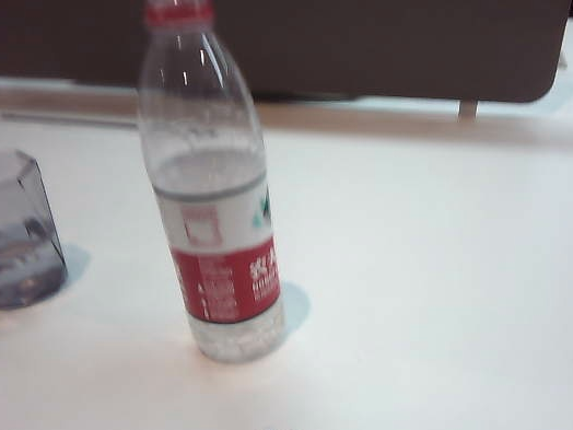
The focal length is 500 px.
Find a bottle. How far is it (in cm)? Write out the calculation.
Location: (202, 142)
Endpoints: (153, 187), (265, 169)
Size in pixels = √((265 - 153)² + (187 - 169)²) = 113 px
True size ≈ 6.0 cm
Depth = focal length · true size / size in pixels = 500 · 6.0 / 113 = 26.5 cm
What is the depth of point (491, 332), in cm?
34.6
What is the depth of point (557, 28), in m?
0.595
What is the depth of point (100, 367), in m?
0.332
